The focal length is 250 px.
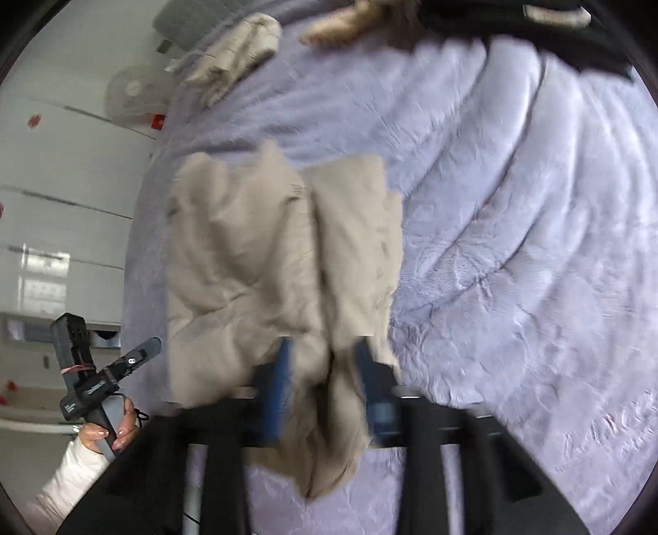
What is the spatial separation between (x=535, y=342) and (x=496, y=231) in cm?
8.5

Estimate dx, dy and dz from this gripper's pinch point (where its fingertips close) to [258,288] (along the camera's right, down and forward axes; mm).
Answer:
(-35, -31, 3)

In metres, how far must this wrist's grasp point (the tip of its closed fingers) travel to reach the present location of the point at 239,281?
0.059

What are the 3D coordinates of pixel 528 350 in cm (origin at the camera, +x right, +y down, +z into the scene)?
(14.1, 5.0, 12.4)

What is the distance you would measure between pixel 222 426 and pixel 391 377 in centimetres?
6.2

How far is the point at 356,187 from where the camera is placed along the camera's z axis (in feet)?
0.428

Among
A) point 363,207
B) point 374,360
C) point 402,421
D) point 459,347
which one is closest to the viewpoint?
point 402,421

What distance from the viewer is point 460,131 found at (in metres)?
0.170

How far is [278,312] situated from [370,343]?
0.046m

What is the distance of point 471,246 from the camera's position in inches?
6.33

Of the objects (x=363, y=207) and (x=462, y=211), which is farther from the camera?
(x=462, y=211)

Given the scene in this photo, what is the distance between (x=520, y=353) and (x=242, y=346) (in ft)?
0.580

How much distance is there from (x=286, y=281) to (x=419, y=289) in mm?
108

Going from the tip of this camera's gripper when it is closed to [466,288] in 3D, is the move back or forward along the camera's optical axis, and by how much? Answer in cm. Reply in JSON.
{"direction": "forward", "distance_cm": 3.1}

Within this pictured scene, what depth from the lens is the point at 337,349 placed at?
116mm

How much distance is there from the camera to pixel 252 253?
0.131 m

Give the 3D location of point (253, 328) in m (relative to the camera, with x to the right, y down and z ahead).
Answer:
(-0.036, 0.026, 0.125)

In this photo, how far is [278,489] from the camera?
204 millimetres

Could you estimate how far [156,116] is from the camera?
4.370 ft

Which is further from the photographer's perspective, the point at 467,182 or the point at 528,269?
the point at 467,182

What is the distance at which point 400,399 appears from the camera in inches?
2.98

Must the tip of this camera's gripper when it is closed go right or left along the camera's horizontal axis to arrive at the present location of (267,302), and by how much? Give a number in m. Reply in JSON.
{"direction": "left", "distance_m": 0.029}

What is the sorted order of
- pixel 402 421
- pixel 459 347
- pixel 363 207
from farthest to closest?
pixel 459 347, pixel 363 207, pixel 402 421

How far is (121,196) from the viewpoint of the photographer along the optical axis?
1.334 m

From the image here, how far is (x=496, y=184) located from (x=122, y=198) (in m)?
2.056

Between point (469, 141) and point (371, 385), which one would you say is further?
point (469, 141)

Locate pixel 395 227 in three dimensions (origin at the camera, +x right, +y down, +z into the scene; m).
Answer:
(0.042, -0.029, 0.141)
